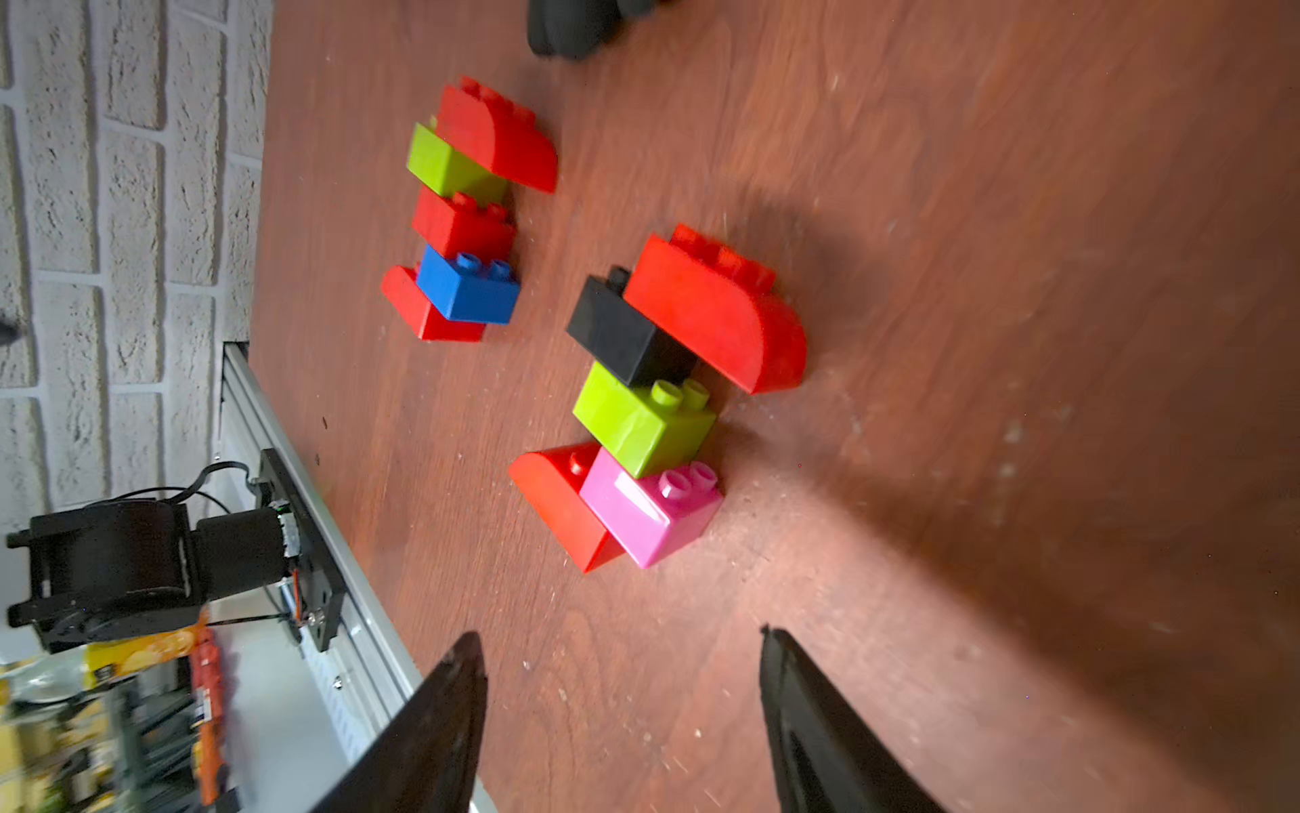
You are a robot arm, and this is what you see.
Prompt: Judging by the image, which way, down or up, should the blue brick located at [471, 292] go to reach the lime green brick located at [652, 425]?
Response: Down

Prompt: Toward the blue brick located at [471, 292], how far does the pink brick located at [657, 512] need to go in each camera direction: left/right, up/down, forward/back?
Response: 7.4 centimeters to the left / 7.2 centimeters up / 6.4 centimeters forward

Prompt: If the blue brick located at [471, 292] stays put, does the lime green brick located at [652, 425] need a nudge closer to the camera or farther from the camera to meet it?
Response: Farther

